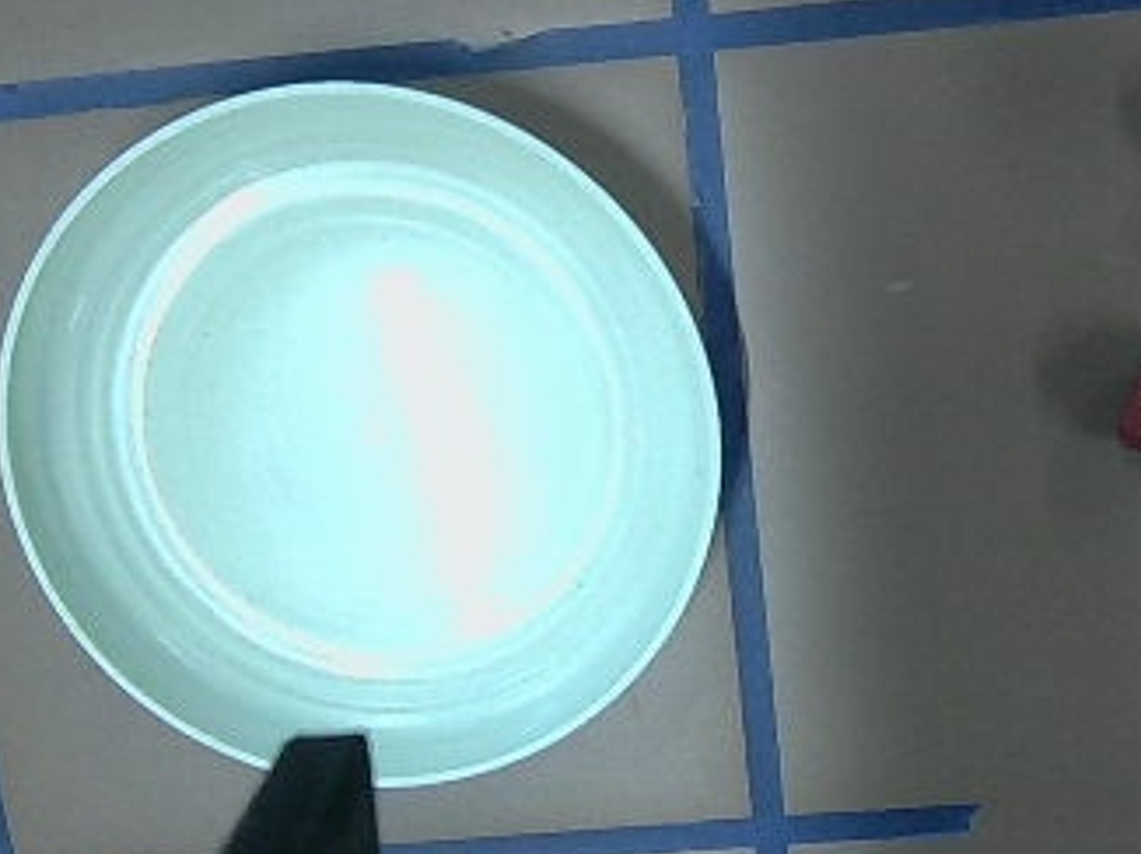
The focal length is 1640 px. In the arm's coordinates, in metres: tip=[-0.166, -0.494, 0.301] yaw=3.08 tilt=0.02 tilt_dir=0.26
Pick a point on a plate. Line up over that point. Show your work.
Plate: at (355, 407)
Going straight down, the gripper lands at: (829, 295)
Gap right in the image ≈ -0.133 m
Gap up in the image ≈ -0.028 m
Image right, in the arm's axes = (cos(yaw), sin(yaw)) = (cos(3.08), sin(3.08)) = (-0.998, 0.062)
Image up, in the arm's axes = (-sin(yaw), cos(yaw)) = (-0.062, -0.998)
Move = gap right * image right + gap up * image up = -0.133 * (-0.998, 0.062) + (-0.028) * (-0.062, -0.998) = (0.134, 0.020) m
New position = tip + move = (-0.166, -0.494) + (0.134, 0.020) = (-0.032, -0.474) m
Distance to move = sqrt(0.134^2 + 0.020^2) = 0.135 m
Lined up before the move (within 0.02 m)? 0.135 >= 0.02, so no
